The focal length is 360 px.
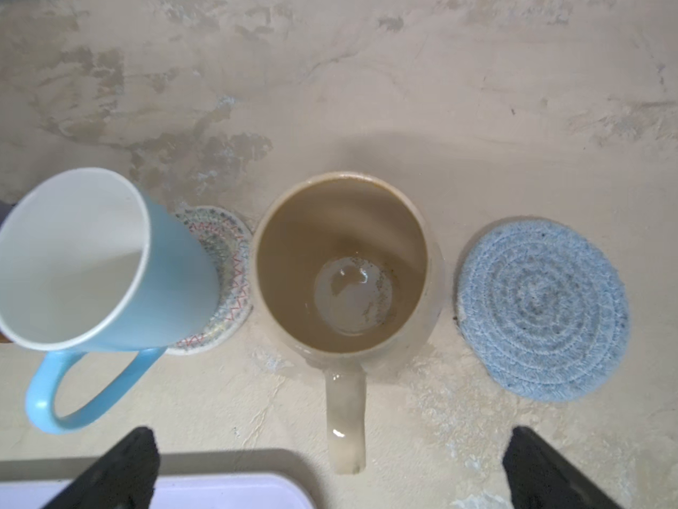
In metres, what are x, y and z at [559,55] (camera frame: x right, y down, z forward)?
(0.178, -0.151, 0.294)

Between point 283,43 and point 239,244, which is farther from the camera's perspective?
point 283,43

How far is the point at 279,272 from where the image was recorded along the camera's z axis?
0.637ft

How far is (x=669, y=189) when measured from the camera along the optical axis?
0.26 meters

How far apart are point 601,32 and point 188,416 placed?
0.42 meters

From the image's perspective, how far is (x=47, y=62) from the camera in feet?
1.18

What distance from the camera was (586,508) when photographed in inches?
2.73

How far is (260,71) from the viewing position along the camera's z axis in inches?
12.72

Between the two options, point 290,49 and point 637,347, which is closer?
point 637,347

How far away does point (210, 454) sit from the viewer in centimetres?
24.1

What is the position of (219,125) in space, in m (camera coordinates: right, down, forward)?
(-0.105, -0.106, 0.312)

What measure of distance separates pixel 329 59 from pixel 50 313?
0.27 meters

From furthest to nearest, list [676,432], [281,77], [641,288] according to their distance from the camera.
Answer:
[281,77], [641,288], [676,432]

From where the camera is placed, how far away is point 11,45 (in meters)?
0.37

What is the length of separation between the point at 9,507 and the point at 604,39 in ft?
1.79

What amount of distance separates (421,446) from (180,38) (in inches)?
15.34

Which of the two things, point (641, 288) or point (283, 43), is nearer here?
point (641, 288)

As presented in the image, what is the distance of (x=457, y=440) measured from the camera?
22.8 centimetres

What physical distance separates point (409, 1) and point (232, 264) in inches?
10.72

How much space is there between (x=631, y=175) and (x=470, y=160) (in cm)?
11.0

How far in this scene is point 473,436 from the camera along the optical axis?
227 millimetres

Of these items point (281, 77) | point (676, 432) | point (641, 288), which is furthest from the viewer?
point (281, 77)

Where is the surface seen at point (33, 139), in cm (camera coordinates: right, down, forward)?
(-28.9, -10.2, 33.2)
